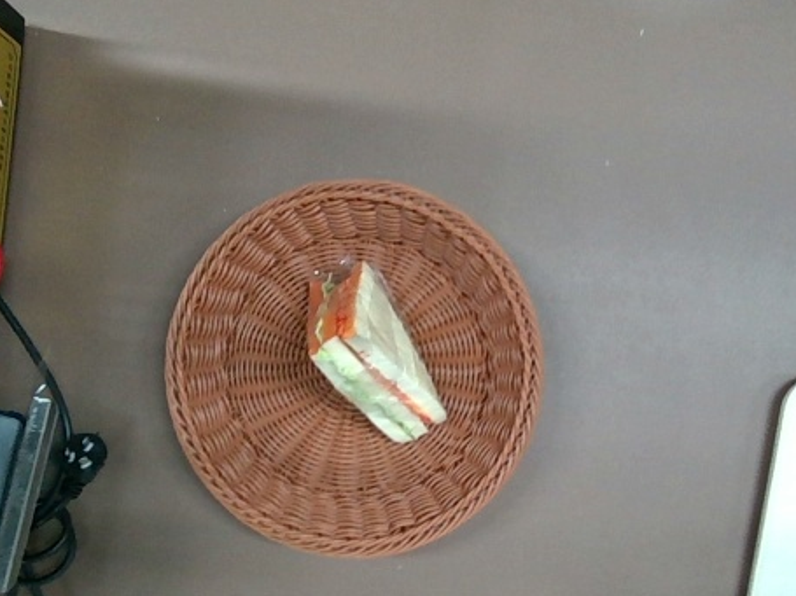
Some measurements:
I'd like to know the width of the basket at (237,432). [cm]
29.4 centimetres
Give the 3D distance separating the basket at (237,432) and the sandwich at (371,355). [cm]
16.5 centimetres
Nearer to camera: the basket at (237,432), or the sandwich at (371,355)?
the sandwich
